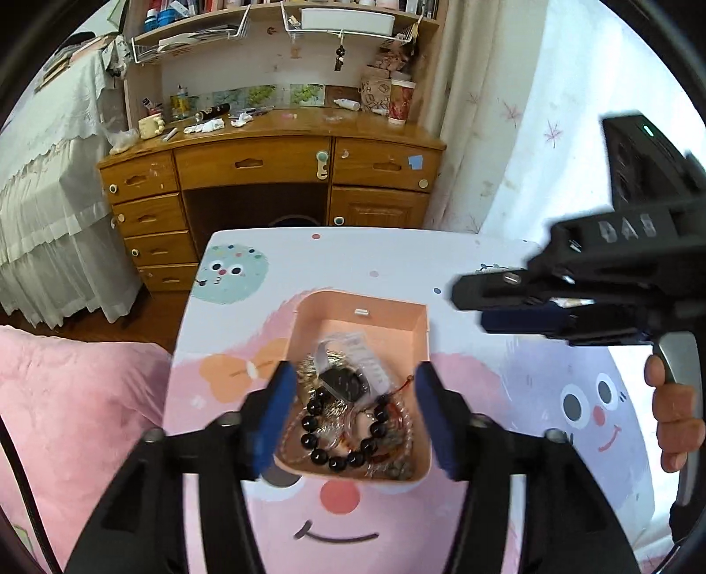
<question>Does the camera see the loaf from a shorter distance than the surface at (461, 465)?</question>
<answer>I don't see any loaf in this image.</answer>
<question>Could you figure out which of the surface at (360, 79) and the surface at (445, 324) is farther away?</question>
<answer>The surface at (360, 79).</answer>
<question>Point to a cartoon-printed table, then give the depth in centimeters.</question>
<answer>(485, 388), 27 centimetres</answer>
<question>Report the depth value at the wooden desk seen at (265, 176).</question>
<answer>Roughly 73 centimetres.</answer>
<question>what depth is the surface at (169, 332) at</question>
<answer>Roughly 95 centimetres.</answer>
